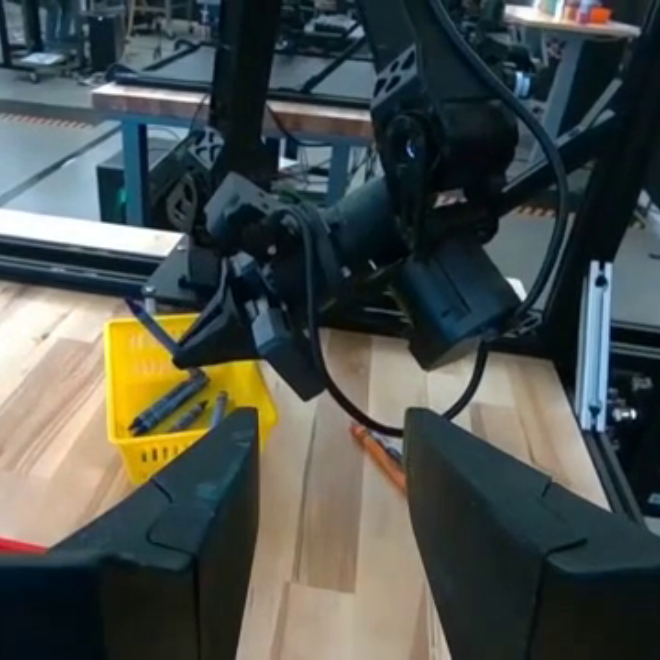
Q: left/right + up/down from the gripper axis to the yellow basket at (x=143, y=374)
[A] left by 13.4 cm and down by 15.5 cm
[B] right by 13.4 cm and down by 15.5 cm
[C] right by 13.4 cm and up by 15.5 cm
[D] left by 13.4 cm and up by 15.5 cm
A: A
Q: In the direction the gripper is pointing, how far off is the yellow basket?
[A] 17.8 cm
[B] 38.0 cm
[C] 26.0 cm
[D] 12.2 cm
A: B
